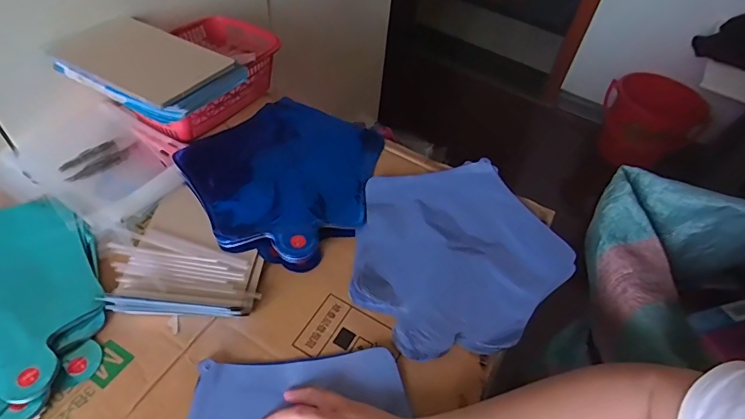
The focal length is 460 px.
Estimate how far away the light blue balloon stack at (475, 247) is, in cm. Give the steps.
Endpoints: (354, 259), (575, 259)
Actual size ≈ 24.2 cm
Size in the image = 575 - 354 = 221 px
Distance from the camera = focal length · actual size / size in the image = 460 · 24.2 / 221 = 50.4 cm
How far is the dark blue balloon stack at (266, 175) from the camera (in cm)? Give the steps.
Endpoints: (212, 230), (383, 139)
Actual size ≈ 23.5 cm
Size in the image = √((383 - 212)² + (230 - 139)²) = 194 px
Distance from the camera = focal length · actual size / size in the image = 460 · 23.5 / 194 = 55.7 cm
